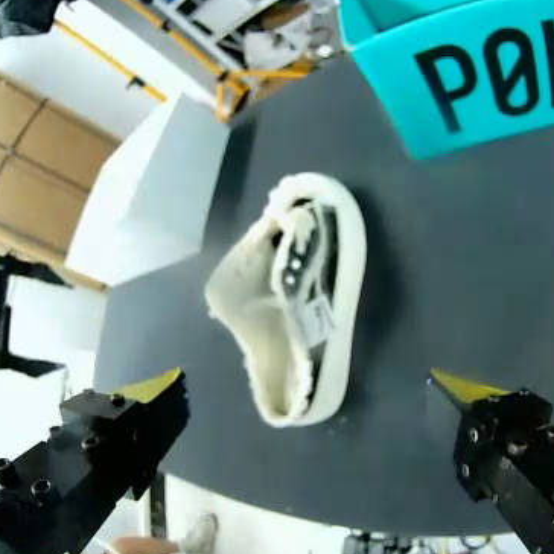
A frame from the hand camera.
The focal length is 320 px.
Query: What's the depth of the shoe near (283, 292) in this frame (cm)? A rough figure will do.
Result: Roughly 25 cm from the viewpoint.
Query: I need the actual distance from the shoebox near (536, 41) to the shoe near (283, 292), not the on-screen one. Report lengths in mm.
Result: I get 300 mm.
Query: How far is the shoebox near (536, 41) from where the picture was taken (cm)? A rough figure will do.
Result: Roughly 16 cm from the viewpoint.
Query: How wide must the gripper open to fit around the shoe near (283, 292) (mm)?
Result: I'd say 142 mm.
